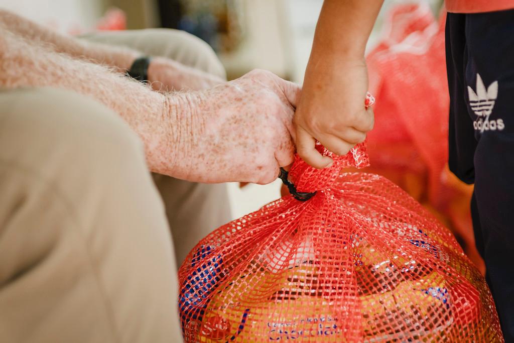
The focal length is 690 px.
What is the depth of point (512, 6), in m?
0.60
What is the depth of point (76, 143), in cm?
50.8
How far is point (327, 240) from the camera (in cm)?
68.8
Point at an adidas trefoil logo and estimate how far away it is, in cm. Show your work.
Location: (485, 106)
Edges: (479, 74), (488, 130)
Size in the image = √((488 − 479)² + (130 − 74)²) = 57 px
Real size ≈ 5.3 cm
Distance = focal length × real size / size in the image = 690 × 5.3 / 57 = 64.2 cm
